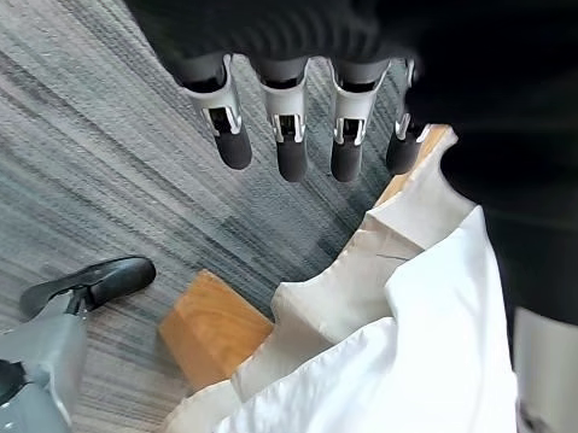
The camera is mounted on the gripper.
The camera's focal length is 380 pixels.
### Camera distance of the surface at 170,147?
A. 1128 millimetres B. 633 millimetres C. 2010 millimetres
B. 633 millimetres

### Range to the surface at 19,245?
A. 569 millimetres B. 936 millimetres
A. 569 millimetres

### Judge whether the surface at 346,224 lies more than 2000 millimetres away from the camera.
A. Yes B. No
B. No

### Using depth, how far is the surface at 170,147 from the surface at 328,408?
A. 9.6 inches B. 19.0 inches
B. 19.0 inches

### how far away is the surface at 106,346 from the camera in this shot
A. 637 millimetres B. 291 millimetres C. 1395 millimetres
A. 637 millimetres

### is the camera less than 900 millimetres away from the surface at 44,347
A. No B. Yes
B. Yes

